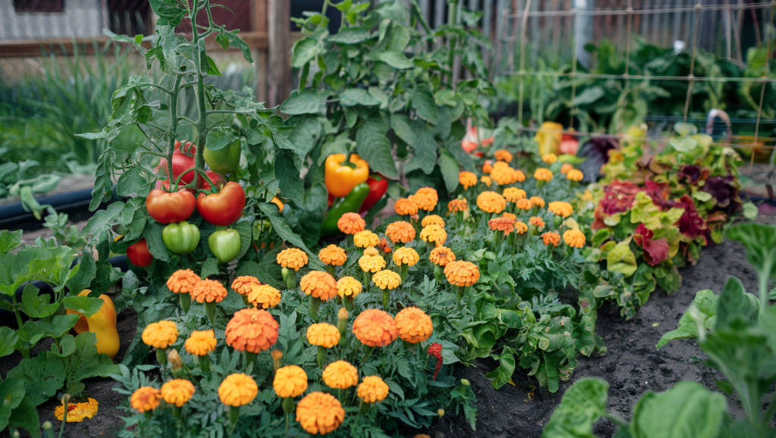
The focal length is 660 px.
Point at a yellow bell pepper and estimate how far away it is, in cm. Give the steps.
Pixel: (100, 325)
Edges: (84, 289), (114, 356)
Span in pixels = √((114 - 84)² + (356 - 289)²) = 73 px
Physical span ≈ 9.3 cm
Distance = focal length · physical span / span in pixels = 660 · 9.3 / 73 = 84.1 cm
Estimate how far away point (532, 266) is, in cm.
95.0
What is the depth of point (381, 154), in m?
1.125
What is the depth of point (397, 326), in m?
0.704
